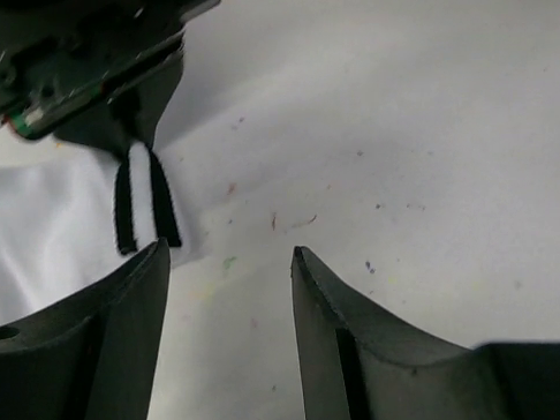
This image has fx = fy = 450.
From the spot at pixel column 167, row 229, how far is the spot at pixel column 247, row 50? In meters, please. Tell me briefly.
About 0.13 meters.
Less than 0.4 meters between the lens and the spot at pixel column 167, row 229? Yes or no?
Yes.
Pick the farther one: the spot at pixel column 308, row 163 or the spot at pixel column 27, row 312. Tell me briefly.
That's the spot at pixel column 308, row 163.
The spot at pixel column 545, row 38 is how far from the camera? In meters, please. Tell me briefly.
Close to 0.30 meters.
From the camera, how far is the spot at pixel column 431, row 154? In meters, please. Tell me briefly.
Approximately 0.26 meters.
